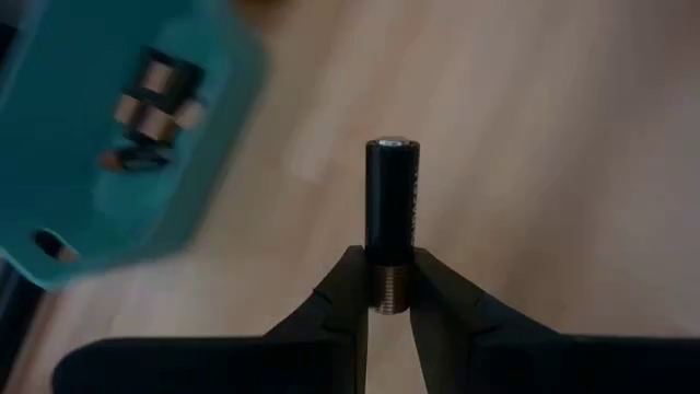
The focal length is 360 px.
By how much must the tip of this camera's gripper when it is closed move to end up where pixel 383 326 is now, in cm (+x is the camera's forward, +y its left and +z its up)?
(4.6, -0.3, -3.6)

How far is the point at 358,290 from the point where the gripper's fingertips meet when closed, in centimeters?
3.5

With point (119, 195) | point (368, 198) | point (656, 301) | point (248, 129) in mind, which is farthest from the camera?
point (119, 195)

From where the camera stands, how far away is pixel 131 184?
21.4 cm

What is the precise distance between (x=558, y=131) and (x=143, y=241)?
7.37 inches

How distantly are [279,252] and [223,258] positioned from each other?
0.114 feet

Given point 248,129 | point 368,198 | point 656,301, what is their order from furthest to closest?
point 248,129 > point 656,301 > point 368,198

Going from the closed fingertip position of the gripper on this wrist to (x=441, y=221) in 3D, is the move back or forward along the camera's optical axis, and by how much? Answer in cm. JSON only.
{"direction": "forward", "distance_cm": 4.2}

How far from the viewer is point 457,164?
0.152 meters

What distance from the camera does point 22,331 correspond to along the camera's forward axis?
0.239m

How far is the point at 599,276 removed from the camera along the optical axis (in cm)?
12.9

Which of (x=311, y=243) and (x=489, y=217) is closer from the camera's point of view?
(x=489, y=217)

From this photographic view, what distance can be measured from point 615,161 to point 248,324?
17.7 cm

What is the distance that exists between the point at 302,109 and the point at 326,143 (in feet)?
0.077

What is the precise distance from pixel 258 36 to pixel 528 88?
143mm

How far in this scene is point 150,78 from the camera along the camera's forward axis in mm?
207

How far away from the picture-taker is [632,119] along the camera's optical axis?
131 mm

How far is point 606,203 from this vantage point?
13.1 centimetres

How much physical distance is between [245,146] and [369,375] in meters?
0.130

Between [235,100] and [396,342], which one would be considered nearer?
[396,342]

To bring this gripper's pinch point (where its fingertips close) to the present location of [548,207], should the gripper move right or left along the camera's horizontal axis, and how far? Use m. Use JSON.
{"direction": "right", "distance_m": 0.066}

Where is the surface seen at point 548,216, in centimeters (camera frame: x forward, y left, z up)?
(13.7, -7.6, -0.6)

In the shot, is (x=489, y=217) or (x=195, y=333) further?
(x=195, y=333)

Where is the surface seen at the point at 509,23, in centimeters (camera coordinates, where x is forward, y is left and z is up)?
(15.0, -6.7, 7.5)

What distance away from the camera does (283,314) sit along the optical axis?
173 mm

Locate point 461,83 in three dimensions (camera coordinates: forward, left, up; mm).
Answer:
(155, -48, 51)

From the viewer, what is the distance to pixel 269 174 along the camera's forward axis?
185 mm
